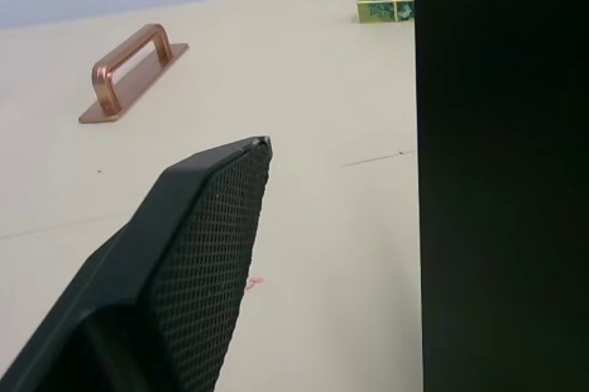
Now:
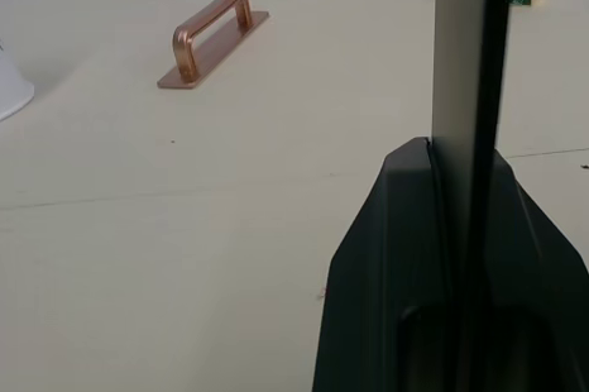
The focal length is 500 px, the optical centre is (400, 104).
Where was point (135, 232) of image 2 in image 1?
[65, 255]
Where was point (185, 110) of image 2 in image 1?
[108, 141]
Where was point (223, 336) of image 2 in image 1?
hidden
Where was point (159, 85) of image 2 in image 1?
[81, 120]
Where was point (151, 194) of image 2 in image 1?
[78, 220]
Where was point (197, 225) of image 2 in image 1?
hidden
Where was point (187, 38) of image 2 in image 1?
[106, 73]
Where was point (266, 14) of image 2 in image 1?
[185, 46]
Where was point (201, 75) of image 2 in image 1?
[123, 107]
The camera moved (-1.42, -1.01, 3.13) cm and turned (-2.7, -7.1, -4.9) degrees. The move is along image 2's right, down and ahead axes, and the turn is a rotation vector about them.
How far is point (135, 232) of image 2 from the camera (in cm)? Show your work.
Match in image 1: (65, 255)
Lens distortion: small
Corrected for the turn = (65, 255) rotated by (2.7, 7.1, 4.9) degrees = (142, 196)
Disparity in y = 196 - 232 = -36 px
Pixels from centre = 196 - 104 = 92 px
Depth = (focal length * move down - pixels from centre * move ahead) / disparity = (500 * (-1.01) - 92 * 3.13) / (-36) = (-505 - 287.96) / (-36) = -792.96 / (-36) = 22.0 cm
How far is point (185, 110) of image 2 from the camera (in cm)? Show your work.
Match in image 1: (108, 141)
Lens distortion: small
Corrected for the turn = (108, 141) rotated by (2.7, 7.1, 4.9) degrees = (185, 95)
Disparity in y = 95 - 110 = -15 px
Pixels from centre = 95 - 104 = -9 px
Depth = (focal length * move down - pixels from centre * move ahead) / disparity = (500 * (-1.01) - (-9) * 3.13) / (-15) = (-505 - (-28.17)) / (-15) = -476.83 / (-15) = 31.8 cm
